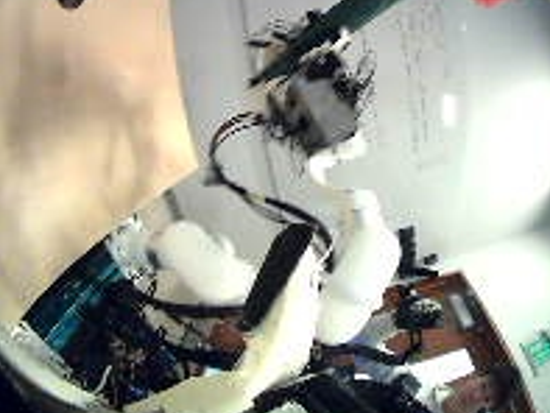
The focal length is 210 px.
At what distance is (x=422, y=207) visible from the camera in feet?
3.754

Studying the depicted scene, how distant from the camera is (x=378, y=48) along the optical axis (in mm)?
743

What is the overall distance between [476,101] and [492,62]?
0.907ft

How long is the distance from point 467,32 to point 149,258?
1645 millimetres

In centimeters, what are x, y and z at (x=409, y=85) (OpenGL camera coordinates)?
(66.5, 57.8, -79.5)

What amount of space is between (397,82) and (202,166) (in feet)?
4.111

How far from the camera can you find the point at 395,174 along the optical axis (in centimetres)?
106.6

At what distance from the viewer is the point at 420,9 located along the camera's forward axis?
0.568 m

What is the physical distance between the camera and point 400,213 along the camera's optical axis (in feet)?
3.906

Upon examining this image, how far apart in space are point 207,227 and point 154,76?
3.860 ft

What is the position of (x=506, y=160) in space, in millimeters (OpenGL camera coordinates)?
(1503, 180, -852)

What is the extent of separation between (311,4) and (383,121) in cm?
74.0

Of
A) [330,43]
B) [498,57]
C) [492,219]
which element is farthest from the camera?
[492,219]

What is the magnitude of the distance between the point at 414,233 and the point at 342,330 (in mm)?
1212

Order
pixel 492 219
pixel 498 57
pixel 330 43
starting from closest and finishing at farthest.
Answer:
pixel 330 43
pixel 498 57
pixel 492 219

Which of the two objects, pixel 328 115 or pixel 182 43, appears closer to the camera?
pixel 328 115

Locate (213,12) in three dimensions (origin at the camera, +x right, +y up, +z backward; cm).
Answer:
(-40.7, 103.7, -85.1)

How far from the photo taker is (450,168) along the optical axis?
38.36 inches

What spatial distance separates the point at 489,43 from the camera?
528 millimetres

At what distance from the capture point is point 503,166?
34.53 inches

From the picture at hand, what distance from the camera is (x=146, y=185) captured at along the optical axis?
58.4cm

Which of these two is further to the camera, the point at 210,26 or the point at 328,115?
the point at 210,26

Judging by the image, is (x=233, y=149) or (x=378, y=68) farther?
(x=233, y=149)
